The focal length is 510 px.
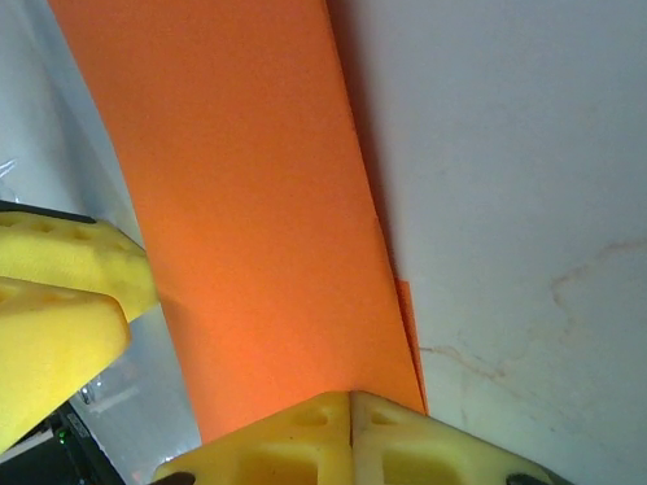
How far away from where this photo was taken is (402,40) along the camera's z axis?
61mm

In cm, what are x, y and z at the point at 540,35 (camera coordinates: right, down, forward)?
(2.1, -2.0, 4.8)

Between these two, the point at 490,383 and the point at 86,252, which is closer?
the point at 490,383

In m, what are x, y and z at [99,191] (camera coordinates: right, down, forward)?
(-0.078, -0.018, 0.179)

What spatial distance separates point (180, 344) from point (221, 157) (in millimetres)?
78

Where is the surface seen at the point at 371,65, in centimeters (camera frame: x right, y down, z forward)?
(0.6, -2.3, 6.6)

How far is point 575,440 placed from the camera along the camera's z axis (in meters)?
0.060

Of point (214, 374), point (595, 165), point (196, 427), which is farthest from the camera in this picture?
point (196, 427)

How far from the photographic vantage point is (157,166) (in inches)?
4.93

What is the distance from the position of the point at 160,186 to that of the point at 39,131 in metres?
0.124

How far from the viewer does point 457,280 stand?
0.067 metres

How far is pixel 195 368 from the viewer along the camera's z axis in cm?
15.5

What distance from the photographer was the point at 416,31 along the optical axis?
0.193 feet

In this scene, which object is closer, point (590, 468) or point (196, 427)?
point (590, 468)

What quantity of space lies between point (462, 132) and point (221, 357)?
98 mm

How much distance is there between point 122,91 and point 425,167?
92 mm

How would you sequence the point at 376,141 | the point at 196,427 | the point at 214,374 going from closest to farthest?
the point at 376,141 → the point at 214,374 → the point at 196,427

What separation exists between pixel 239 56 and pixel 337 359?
0.183ft

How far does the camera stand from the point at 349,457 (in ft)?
0.223

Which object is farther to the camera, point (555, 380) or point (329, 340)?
point (329, 340)

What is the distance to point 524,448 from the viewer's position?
0.067 metres

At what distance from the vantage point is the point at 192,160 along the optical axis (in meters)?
0.110

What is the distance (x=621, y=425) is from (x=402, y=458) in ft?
0.097
